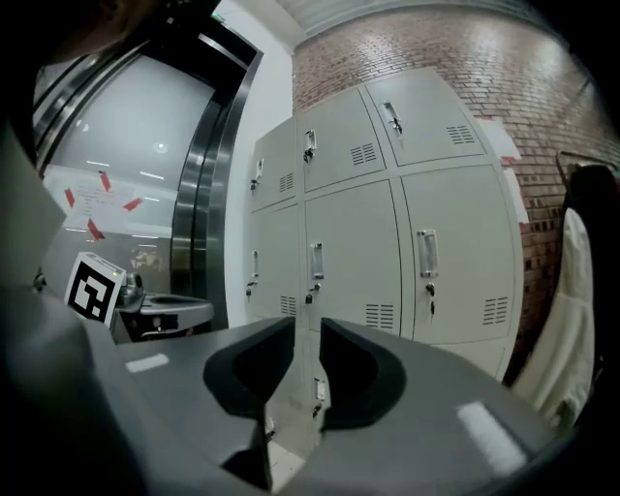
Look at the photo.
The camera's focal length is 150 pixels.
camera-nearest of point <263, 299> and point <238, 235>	Point <263, 299>
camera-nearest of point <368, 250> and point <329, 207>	Point <368, 250>
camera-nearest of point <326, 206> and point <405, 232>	Point <405, 232>
